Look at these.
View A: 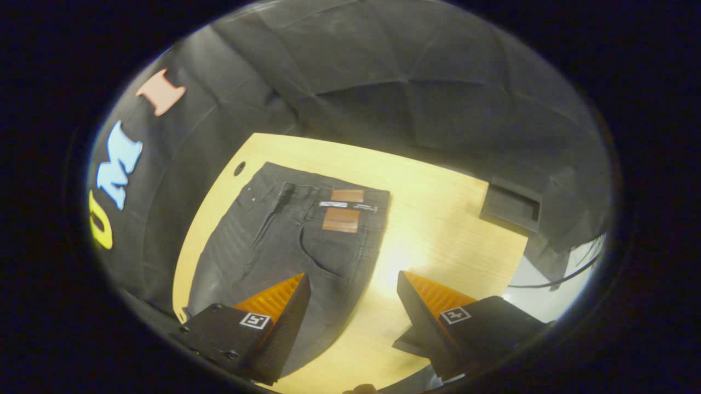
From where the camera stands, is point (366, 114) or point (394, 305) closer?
point (394, 305)
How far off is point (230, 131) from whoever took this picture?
46.6 centimetres
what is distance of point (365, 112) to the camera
55.4 centimetres
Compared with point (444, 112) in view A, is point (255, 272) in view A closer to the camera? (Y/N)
Y
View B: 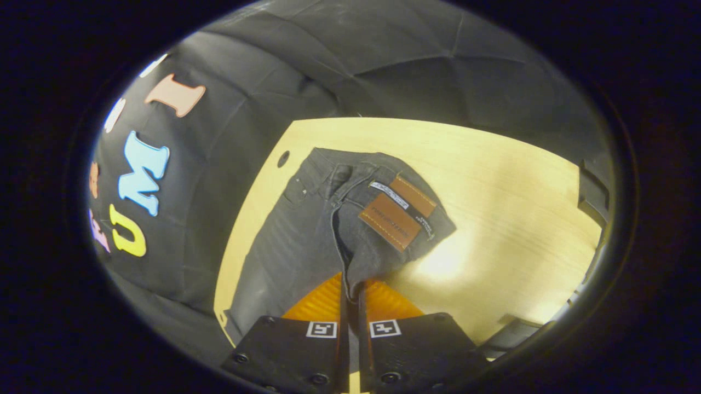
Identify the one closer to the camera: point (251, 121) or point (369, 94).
point (251, 121)
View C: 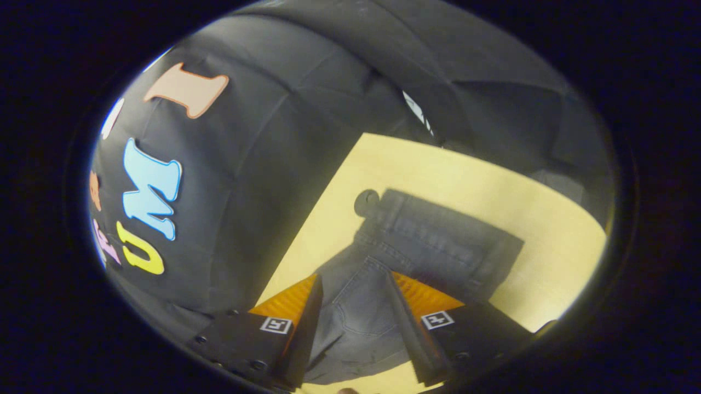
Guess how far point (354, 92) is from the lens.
39.3 centimetres
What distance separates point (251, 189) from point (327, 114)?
30.3 centimetres
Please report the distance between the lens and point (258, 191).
42.9 centimetres
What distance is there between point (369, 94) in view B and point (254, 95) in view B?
41.2 centimetres
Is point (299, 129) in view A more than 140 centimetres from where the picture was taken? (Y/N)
N
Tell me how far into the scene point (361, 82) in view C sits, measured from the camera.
37.8 centimetres
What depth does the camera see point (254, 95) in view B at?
39.0 centimetres
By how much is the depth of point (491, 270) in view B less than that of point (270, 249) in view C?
40.5 centimetres
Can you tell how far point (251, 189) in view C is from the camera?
41.7 centimetres
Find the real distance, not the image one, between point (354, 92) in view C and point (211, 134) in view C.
39.1 centimetres
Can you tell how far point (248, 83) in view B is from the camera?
35.0 centimetres
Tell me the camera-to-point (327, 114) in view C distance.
40.2 centimetres
